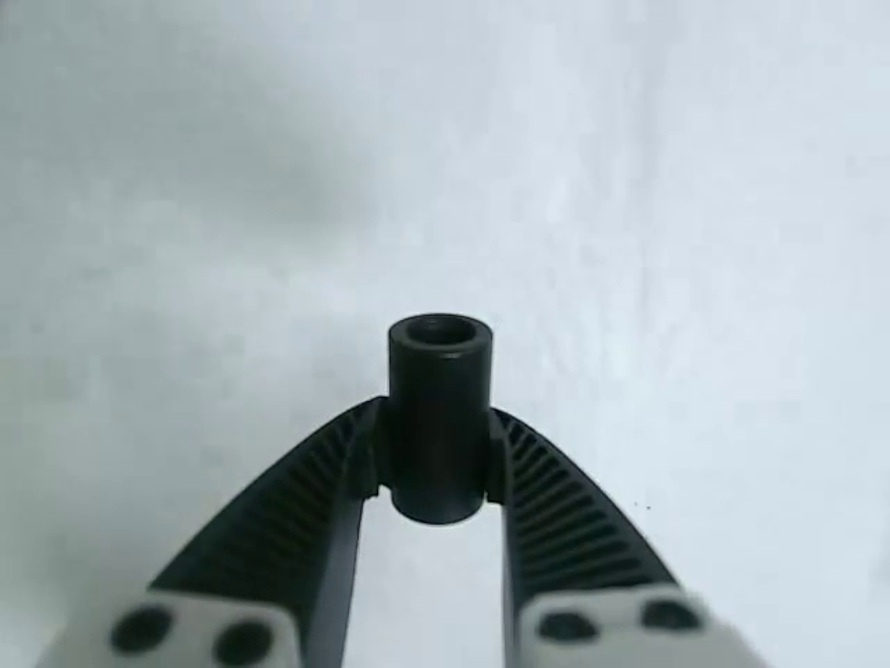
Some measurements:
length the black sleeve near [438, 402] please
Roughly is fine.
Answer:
4 cm
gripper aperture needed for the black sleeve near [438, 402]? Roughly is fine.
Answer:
2 cm
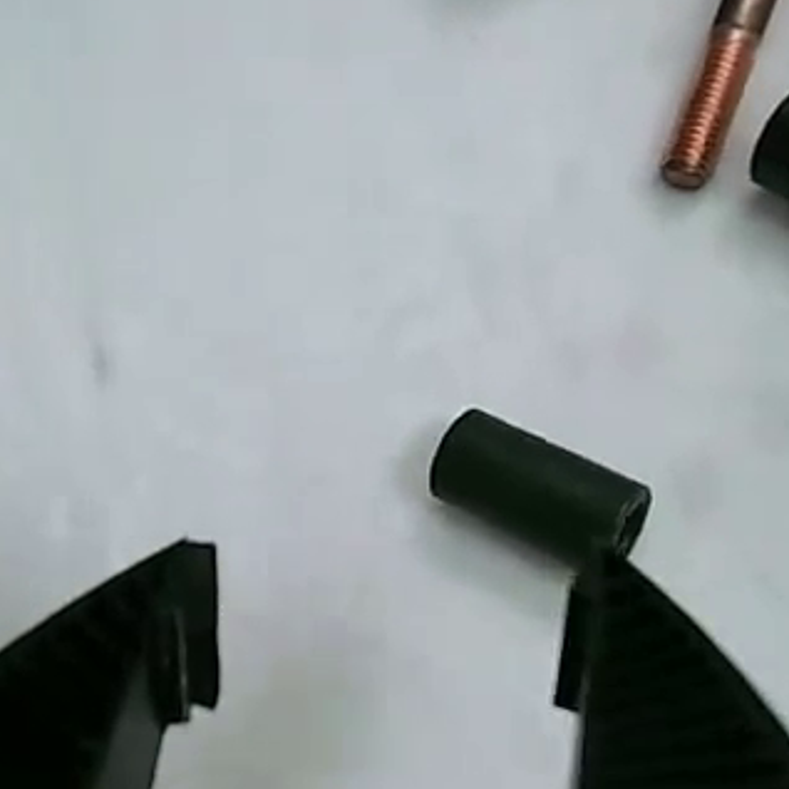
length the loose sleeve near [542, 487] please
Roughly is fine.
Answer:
4 cm
